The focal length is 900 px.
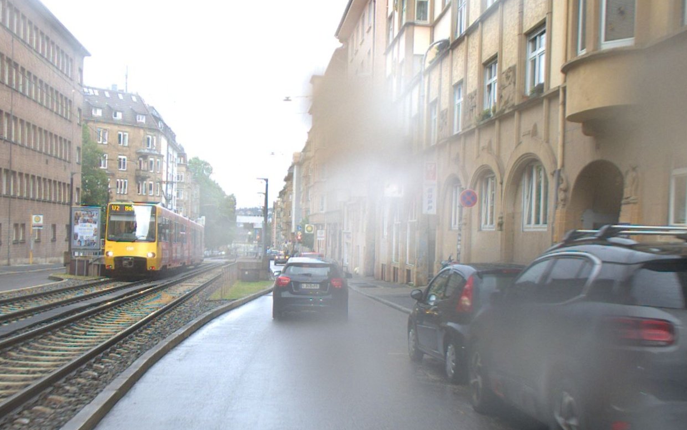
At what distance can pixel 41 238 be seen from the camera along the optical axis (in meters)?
65.1

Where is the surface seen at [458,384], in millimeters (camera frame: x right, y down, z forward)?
(1390, 1967, 10974)

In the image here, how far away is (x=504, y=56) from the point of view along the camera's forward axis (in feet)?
86.6

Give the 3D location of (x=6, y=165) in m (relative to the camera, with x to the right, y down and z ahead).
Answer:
(-21.28, -3.02, 55.74)

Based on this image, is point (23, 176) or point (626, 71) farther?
point (23, 176)

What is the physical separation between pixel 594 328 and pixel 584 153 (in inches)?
549

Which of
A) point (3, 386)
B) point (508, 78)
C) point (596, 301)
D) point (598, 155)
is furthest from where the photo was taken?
point (508, 78)

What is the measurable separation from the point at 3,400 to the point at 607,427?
6191mm

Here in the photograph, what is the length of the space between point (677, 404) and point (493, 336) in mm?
3124

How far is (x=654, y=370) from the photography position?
5869 mm

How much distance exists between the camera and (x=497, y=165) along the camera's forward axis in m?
26.3

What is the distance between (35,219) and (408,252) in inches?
1214

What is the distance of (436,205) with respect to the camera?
3425 centimetres

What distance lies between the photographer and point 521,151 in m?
23.9

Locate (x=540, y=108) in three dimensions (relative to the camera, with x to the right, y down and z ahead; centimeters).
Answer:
(489, -250, 2288)

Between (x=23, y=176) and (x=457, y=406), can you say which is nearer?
(x=457, y=406)

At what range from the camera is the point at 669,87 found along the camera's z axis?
51.9 feet

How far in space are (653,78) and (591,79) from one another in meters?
1.22

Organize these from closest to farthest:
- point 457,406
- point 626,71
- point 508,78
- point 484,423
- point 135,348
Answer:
1. point 484,423
2. point 457,406
3. point 135,348
4. point 626,71
5. point 508,78

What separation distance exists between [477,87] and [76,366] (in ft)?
68.8

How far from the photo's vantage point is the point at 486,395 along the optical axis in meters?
9.05

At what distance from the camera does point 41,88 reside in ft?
214

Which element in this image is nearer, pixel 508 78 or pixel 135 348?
pixel 135 348
